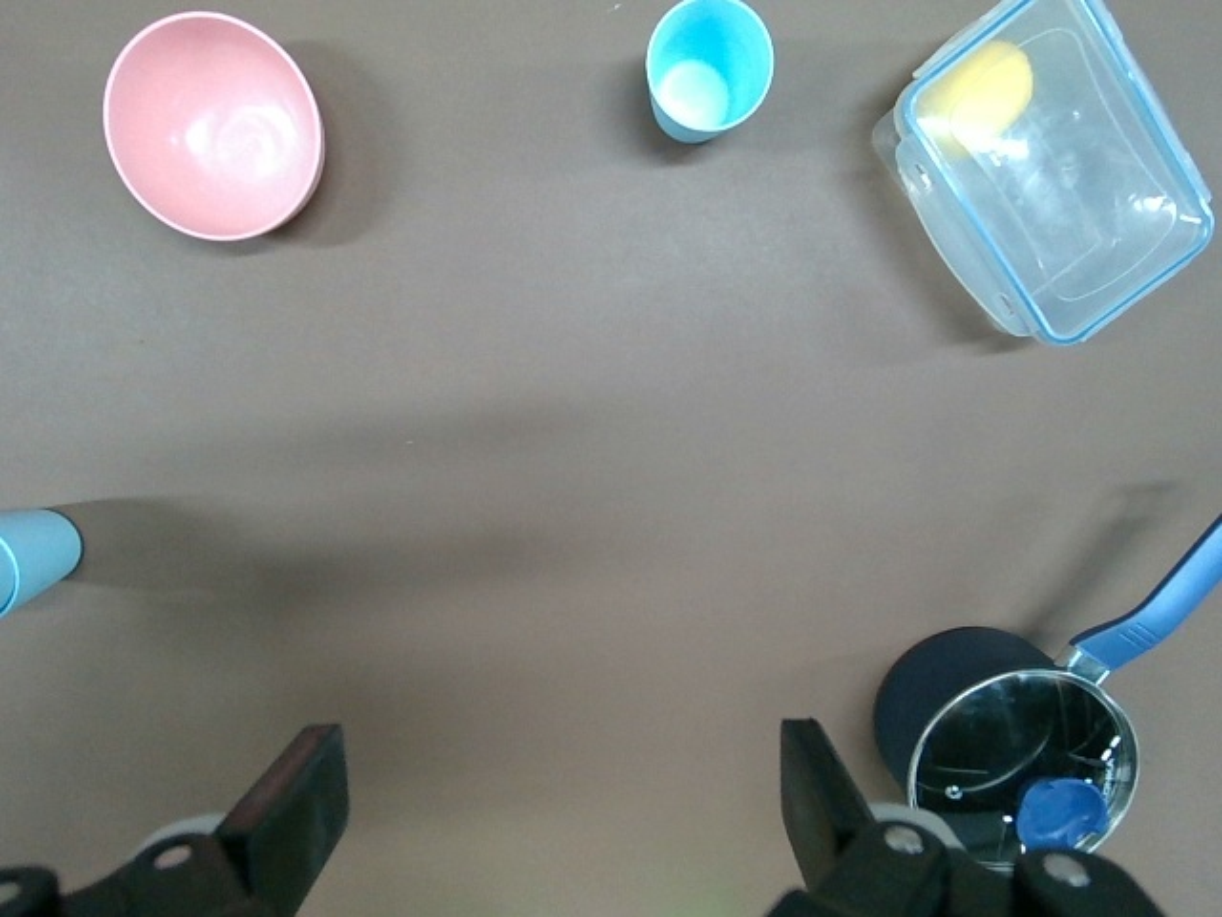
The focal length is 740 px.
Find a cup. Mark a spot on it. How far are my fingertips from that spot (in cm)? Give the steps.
Where the fingertips would meet: at (567, 730), depth ≈ 16.4 cm
Cup: at (711, 46), depth ≈ 49.2 cm
Ahead = object depth - fingertip depth = 49.2 - 16.4 = 32.8 cm
Right of the fingertips ≈ 7.5 cm
Down from the fingertips ≈ -33.8 cm
Distance = sqrt(ahead^2 + right^2 + down^2) = sqrt(32.8^2 + 7.5^2 + (-33.8)^2) = 47.7 cm
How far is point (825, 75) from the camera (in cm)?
51.2
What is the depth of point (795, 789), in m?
0.14
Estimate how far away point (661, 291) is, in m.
0.54
